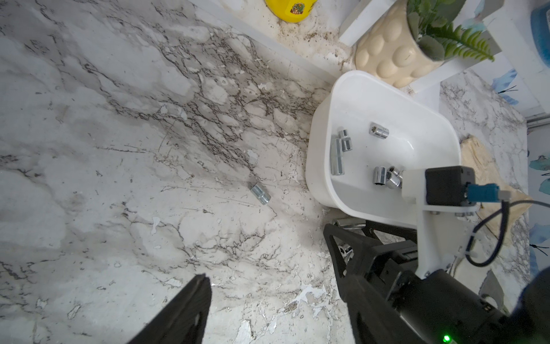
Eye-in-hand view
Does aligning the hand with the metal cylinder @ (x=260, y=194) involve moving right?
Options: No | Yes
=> No
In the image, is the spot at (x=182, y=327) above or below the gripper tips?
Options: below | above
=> below
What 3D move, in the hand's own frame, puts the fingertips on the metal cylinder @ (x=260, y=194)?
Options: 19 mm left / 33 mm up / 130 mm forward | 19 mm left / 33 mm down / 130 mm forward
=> 19 mm left / 33 mm down / 130 mm forward
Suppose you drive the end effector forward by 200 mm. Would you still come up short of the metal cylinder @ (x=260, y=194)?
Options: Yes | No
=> No
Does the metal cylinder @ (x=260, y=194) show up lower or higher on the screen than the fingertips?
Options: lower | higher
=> higher
